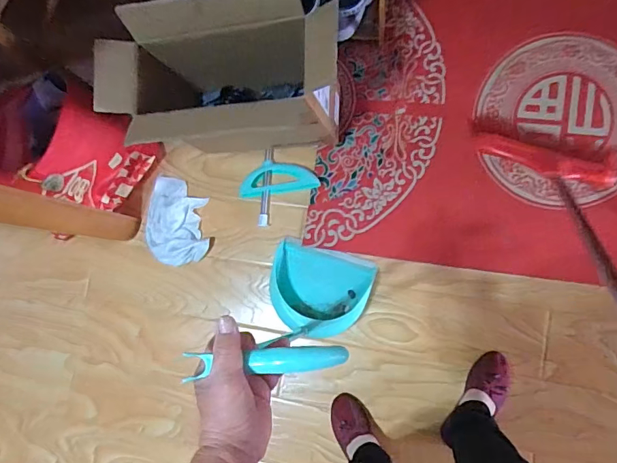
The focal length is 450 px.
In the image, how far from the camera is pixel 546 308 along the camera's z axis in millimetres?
1050

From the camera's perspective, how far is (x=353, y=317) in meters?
1.077

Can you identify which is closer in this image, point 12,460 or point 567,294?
point 567,294

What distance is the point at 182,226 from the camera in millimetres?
1162

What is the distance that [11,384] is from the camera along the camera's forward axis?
3.975ft

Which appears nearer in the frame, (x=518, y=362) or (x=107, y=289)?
(x=518, y=362)

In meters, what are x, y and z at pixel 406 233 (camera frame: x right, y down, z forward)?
(0.243, 0.005, 1.109)

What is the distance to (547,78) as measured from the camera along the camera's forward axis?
3.506ft

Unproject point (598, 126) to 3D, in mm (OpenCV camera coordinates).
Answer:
(670, -241, 1055)

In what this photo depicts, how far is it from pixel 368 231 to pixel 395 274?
4.89 inches

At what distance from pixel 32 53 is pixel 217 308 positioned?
0.748 meters

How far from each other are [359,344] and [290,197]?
0.404 m

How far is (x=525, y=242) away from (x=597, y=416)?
0.416 metres

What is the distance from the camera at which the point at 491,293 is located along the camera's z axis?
1.090 metres

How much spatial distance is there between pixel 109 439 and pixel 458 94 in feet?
4.155

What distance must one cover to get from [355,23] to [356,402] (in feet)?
3.026

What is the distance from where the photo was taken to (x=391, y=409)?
107.4 cm

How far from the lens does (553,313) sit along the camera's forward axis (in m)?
1.045

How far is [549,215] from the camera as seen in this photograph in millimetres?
1043

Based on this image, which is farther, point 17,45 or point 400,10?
point 400,10

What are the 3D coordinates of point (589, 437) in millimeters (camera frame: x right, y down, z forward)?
(630, 463, 1011)
